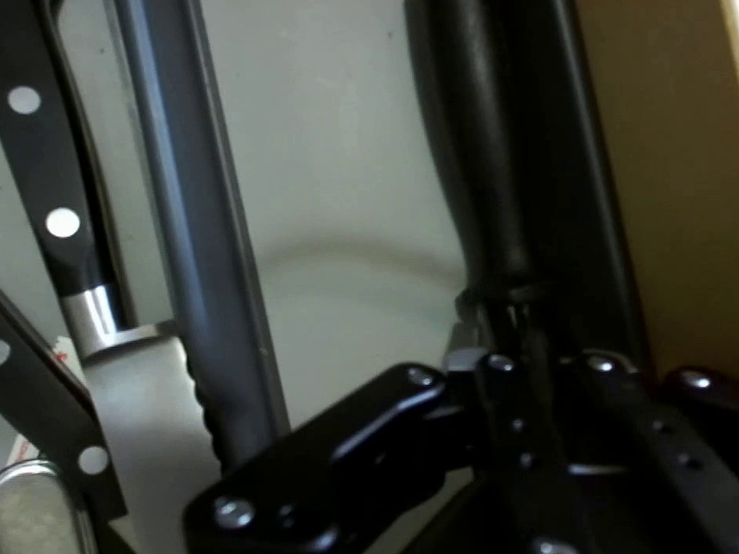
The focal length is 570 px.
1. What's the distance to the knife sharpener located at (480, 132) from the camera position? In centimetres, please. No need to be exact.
About 17 cm from the camera.
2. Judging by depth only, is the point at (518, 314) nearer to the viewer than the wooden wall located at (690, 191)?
Nope.
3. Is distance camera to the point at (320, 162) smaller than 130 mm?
Nope.
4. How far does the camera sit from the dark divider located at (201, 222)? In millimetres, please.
162 mm or so.
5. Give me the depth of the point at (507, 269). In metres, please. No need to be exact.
Close to 0.18 m.
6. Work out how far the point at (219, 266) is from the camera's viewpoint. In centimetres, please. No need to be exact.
It's 17 cm away.
